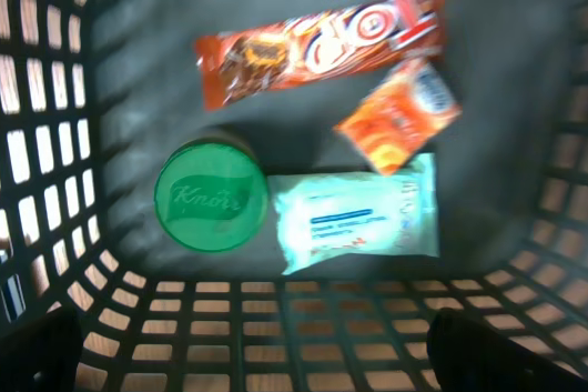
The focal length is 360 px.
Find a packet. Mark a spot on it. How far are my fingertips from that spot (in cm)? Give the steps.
Where the fingertips would meet: at (248, 327), depth ~ 9.5 cm
Packet: at (354, 212), depth ~ 27.9 cm
Ahead = object depth - fingertip depth = 27.9 - 9.5 = 18.4 cm
Right of the fingertips ~ 8.0 cm
Down from the fingertips ~ -2.4 cm
Straight-line distance = sqrt(ahead**2 + right**2 + down**2) = sqrt(18.4**2 + 8.0**2 + (-2.4)**2) = 20.2 cm
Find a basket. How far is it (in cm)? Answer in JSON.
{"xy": [17, 187], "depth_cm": 18.4}
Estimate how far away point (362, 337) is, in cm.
24.8
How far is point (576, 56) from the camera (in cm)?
26.0
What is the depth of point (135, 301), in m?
0.265
